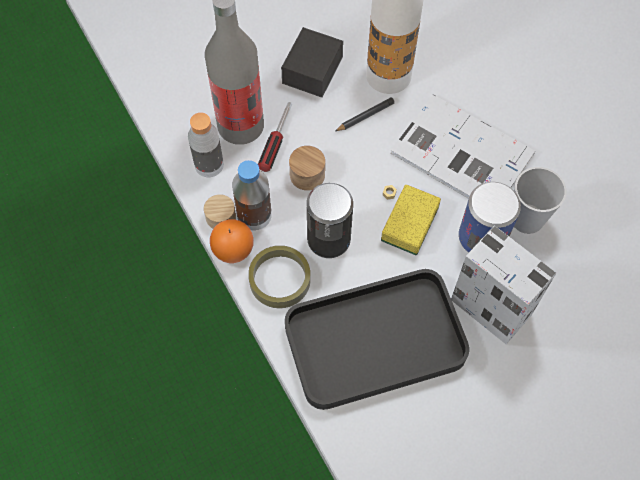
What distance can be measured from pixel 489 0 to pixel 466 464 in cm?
80.8

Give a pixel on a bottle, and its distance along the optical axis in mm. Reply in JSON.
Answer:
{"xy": [234, 78], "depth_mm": 1299}

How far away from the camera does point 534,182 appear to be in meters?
1.36

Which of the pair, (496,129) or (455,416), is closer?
(455,416)

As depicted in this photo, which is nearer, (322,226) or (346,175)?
(322,226)

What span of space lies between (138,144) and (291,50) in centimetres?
98.0

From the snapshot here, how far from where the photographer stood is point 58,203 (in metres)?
2.29

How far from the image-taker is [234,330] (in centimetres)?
214.2

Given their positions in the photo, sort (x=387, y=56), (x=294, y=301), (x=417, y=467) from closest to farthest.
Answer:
(x=417, y=467) → (x=294, y=301) → (x=387, y=56)

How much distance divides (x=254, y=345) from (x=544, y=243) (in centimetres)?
92.3

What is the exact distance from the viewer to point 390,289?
4.420 feet

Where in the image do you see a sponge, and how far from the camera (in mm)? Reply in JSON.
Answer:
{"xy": [410, 219], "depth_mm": 1367}

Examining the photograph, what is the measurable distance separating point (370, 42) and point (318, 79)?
0.10 meters

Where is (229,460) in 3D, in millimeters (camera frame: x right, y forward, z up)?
(-199, 2010, -486)

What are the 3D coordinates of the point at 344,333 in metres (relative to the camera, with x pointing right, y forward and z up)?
(0.035, 1.317, -0.135)

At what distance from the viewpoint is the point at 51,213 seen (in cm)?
227.5

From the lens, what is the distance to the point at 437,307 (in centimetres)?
133.5

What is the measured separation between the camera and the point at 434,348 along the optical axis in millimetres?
1307

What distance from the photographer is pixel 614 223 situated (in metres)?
1.40
